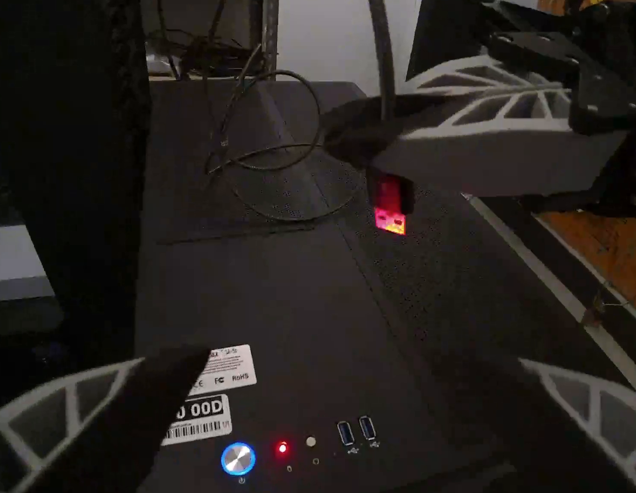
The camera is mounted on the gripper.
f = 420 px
The red light at (281, 448) sits 8.8 inches from the camera.
The spot at (159, 196) sits 15.6 inches from the camera.
The spot at (366, 366) sits 10.6 inches from the camera.
